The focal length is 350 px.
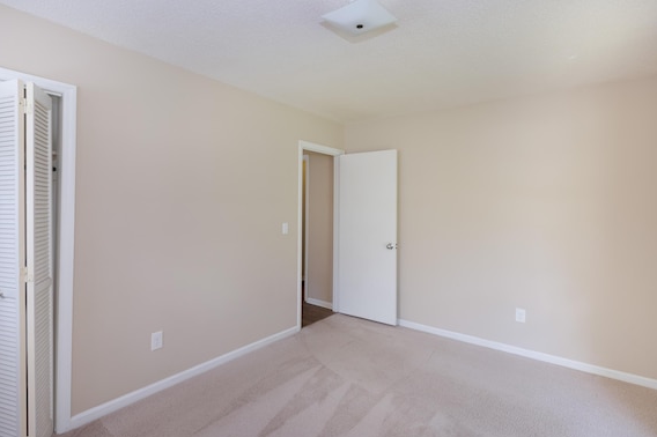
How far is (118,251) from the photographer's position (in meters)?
2.23

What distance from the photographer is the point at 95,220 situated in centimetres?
211

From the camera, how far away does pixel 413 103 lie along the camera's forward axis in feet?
11.4

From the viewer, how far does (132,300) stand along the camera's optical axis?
2.31 m

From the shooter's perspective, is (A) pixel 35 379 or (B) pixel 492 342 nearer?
(A) pixel 35 379

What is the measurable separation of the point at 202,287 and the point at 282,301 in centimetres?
98

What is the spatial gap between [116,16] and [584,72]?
3210 mm

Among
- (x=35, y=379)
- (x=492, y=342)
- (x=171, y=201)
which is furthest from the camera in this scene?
(x=492, y=342)

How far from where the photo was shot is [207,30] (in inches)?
79.3

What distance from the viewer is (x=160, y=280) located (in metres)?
2.46

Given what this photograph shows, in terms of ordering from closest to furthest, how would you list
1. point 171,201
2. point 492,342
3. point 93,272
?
1. point 93,272
2. point 171,201
3. point 492,342

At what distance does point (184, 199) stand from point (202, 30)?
1.19 meters

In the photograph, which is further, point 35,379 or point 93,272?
point 93,272

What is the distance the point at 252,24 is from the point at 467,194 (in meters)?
2.57

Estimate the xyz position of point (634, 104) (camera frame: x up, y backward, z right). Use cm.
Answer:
(89, -280, 237)

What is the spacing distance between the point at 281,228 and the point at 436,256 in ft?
5.45

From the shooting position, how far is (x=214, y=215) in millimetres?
2809

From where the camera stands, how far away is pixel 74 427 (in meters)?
2.04

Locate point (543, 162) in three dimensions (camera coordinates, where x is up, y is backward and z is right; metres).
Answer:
(0.50, -3.16, 1.89)

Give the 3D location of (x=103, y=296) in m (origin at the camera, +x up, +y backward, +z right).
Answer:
(-0.50, -2.17, -1.44)

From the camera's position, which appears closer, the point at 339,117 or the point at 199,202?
the point at 199,202

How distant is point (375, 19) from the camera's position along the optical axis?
6.01ft

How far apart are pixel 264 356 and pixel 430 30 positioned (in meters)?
2.80
